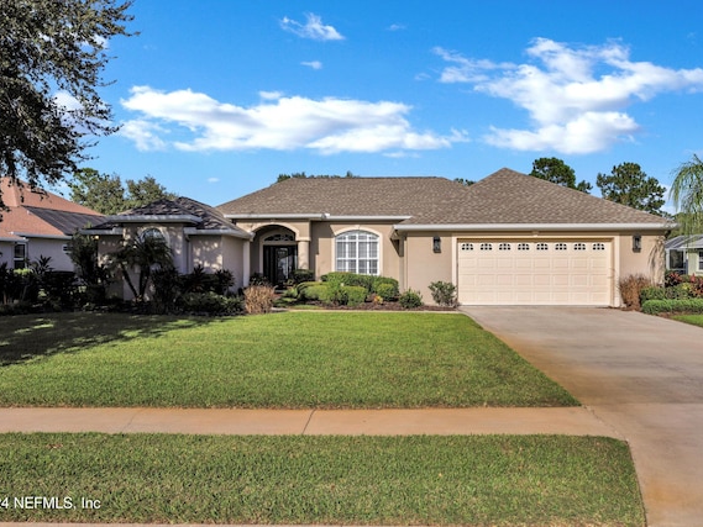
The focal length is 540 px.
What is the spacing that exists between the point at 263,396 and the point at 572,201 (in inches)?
641

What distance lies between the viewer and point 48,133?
12.3m

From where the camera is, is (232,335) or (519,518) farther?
(232,335)

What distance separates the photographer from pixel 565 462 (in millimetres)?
4605

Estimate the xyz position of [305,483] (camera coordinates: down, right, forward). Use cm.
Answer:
(171, -35, 417)

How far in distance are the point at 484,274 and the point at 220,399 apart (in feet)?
44.2

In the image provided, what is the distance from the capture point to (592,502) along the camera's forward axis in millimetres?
3894

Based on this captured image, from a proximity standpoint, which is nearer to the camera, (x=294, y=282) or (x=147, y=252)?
(x=147, y=252)

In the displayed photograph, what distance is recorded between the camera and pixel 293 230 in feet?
72.2

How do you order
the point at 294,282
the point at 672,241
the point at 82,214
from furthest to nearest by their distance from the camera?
1. the point at 672,241
2. the point at 82,214
3. the point at 294,282

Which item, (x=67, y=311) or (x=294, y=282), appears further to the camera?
(x=294, y=282)

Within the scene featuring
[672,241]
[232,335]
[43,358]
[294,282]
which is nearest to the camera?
[43,358]

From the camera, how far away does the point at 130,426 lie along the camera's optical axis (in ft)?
18.7

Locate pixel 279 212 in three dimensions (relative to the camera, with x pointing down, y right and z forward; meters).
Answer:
(-2.07, -2.93, 21.98)

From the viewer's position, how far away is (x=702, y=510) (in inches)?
153

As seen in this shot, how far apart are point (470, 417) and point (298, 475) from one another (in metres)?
2.41

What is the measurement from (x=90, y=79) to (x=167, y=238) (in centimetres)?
707

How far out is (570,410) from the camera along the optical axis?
6.27 meters

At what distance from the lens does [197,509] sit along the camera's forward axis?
3.81 meters

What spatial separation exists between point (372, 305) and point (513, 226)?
5.44 metres

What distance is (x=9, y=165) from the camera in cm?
1399

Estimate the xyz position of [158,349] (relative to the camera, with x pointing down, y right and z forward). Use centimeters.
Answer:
(156, -348, 973)

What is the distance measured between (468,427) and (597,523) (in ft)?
6.64
